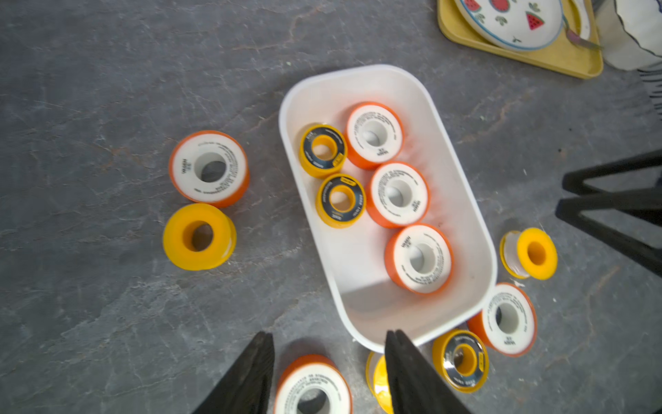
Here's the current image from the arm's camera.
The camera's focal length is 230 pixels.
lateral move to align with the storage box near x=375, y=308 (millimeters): right 51
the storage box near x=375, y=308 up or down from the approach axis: down
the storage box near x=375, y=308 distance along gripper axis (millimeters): 117
